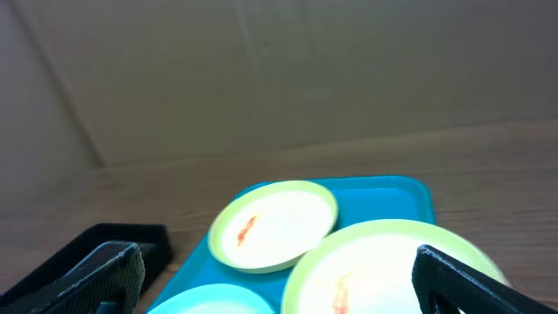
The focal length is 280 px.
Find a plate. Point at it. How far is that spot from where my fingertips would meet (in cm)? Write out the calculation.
Where the fingertips would meet: pixel (275, 259), depth ~ 9.5 cm
Plate: pixel (274, 223), depth ~ 41.8 cm
Forward = object depth - fingertip depth = 41.8 - 9.5 = 32.3 cm
Right of the fingertips ~ -0.3 cm
Down from the fingertips ~ 6.5 cm
Distance = sqrt(forward**2 + right**2 + down**2) = sqrt(32.3**2 + (-0.3)**2 + 6.5**2) = 32.9 cm
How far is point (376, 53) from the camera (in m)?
0.54
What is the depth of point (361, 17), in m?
0.52
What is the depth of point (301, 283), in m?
0.29
